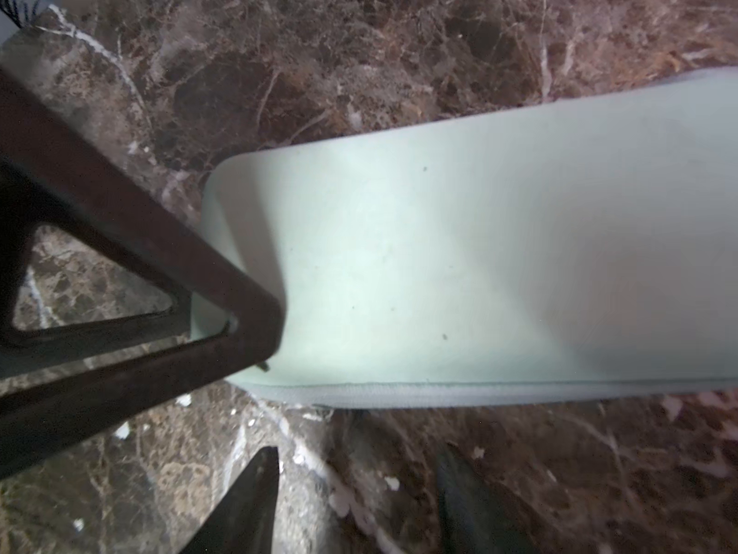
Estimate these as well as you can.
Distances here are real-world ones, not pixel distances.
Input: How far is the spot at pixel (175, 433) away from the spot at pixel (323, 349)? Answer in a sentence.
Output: The direct distance between the spot at pixel (175, 433) and the spot at pixel (323, 349) works out to 0.086 meters.
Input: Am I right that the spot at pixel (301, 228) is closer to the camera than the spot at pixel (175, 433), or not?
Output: yes
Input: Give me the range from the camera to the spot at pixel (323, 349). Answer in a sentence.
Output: The spot at pixel (323, 349) is at a depth of 0.088 meters.
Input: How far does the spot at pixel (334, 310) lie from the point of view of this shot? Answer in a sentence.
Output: The photo places the spot at pixel (334, 310) at a depth of 0.090 meters.
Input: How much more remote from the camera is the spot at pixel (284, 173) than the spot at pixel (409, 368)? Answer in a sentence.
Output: With the spot at pixel (409, 368) set to zero depth, the spot at pixel (284, 173) sits at 0.024 meters.
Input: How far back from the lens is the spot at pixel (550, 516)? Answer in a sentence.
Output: Relative to the camera, the spot at pixel (550, 516) sits at a depth of 0.100 meters.
